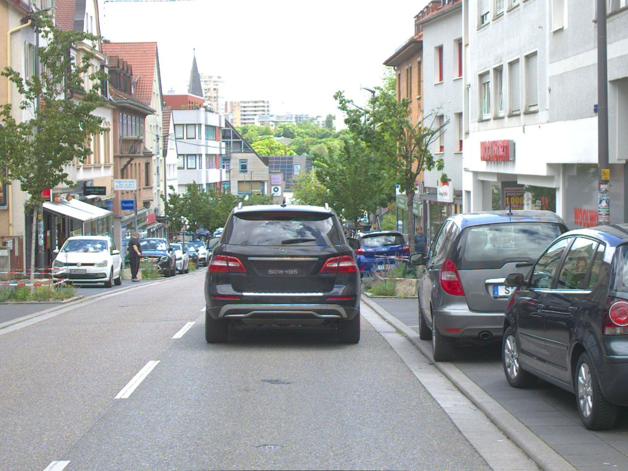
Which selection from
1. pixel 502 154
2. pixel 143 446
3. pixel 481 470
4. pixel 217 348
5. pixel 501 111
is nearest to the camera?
pixel 481 470

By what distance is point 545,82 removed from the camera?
3415 centimetres

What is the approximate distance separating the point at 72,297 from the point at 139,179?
45.0 metres

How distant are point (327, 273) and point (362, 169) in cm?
3415

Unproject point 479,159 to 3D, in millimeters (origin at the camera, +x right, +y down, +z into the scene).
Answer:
(5920, -2691, 48291)

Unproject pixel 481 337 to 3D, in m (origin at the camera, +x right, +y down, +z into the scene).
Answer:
(1.72, 1.04, 13.88)

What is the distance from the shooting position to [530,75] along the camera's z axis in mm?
36311

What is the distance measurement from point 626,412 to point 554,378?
55.3 inches

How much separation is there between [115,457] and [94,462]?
19cm

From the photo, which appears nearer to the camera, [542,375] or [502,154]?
[542,375]

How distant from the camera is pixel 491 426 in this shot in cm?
1042

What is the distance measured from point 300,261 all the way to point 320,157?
116ft

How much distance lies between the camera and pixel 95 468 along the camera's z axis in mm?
8383

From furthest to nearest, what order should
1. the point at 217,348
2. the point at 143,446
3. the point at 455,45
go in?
the point at 455,45 > the point at 217,348 > the point at 143,446

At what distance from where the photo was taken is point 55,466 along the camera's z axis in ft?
28.0

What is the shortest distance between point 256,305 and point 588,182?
53.6 feet

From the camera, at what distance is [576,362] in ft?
32.7

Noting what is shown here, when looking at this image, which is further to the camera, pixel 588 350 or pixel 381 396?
pixel 381 396

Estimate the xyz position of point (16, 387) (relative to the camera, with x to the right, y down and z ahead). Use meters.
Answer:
(-2.80, 1.42, 12.62)

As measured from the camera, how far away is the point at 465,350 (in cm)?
1423

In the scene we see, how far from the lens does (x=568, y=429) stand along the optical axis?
9882 mm

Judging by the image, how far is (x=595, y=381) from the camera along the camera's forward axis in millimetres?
9578

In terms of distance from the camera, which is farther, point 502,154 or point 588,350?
point 502,154
